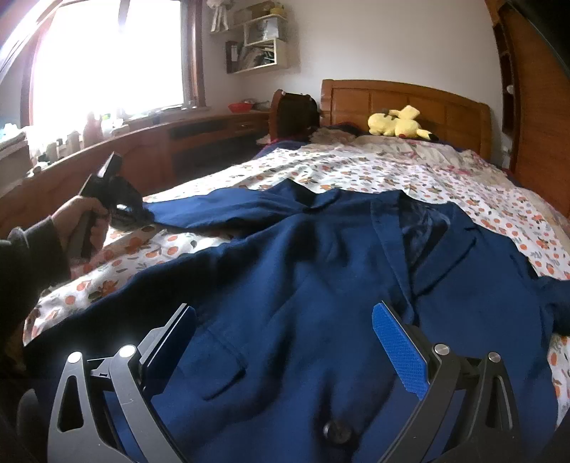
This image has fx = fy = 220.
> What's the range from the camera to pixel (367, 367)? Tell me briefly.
Looks like 5.5 in.
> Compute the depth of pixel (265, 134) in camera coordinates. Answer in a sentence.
The depth is 69.2 in.
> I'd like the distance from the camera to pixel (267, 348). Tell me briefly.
Roughly 6.6 in.
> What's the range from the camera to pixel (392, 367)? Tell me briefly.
Maybe 5.3 in.
